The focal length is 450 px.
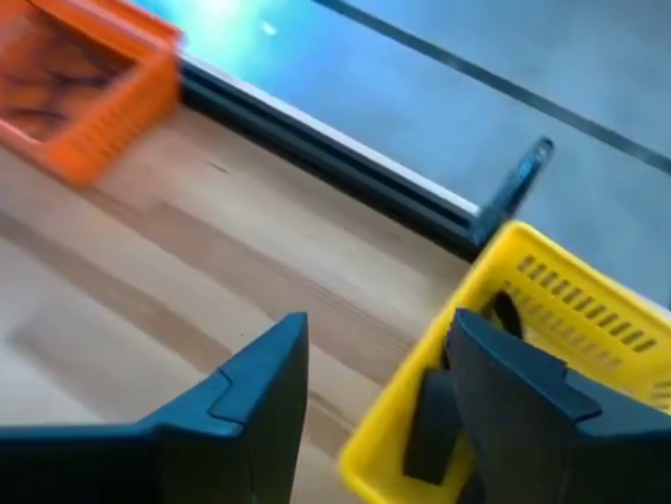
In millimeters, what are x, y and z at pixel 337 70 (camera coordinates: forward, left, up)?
(1596, -7, 638)

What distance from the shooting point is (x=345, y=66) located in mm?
1608

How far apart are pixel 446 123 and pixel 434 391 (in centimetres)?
145.4

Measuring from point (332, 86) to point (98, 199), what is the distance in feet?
4.57

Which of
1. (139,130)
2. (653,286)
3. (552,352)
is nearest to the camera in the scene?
(552,352)

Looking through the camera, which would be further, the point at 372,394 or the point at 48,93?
the point at 48,93

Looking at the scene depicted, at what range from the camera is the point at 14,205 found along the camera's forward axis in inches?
10.66

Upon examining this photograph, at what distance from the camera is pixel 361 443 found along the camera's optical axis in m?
0.18

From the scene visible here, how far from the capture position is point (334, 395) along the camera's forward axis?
239 mm

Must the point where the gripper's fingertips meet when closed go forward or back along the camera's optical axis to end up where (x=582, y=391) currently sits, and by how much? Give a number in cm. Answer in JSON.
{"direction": "back", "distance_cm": 4.3}

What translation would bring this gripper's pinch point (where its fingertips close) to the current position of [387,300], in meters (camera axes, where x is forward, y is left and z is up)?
(0.159, -0.019, -0.010)

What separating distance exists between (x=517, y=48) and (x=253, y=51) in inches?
40.51

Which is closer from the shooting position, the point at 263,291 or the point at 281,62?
the point at 263,291

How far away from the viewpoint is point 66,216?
10.67 inches

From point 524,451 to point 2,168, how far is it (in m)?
0.33

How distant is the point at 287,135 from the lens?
296 millimetres

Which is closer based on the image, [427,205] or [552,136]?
[427,205]

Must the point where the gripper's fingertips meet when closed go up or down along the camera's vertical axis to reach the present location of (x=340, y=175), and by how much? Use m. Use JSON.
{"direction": "up", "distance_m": 0.067}

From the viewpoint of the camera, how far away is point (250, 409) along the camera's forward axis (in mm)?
60

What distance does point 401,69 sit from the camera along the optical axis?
64.47 inches

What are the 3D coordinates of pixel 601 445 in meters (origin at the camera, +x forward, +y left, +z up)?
(0.053, -0.032, -0.023)

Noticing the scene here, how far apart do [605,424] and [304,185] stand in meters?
0.26

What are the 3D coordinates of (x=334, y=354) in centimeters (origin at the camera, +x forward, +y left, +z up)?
(24.9, 0.0, -5.6)

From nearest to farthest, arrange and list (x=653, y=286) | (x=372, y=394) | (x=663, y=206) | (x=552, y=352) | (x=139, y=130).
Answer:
(x=372, y=394) < (x=552, y=352) < (x=139, y=130) < (x=653, y=286) < (x=663, y=206)

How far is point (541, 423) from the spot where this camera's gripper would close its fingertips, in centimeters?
4.8

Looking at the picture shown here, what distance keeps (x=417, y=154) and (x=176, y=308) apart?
1297mm

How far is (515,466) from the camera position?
72mm
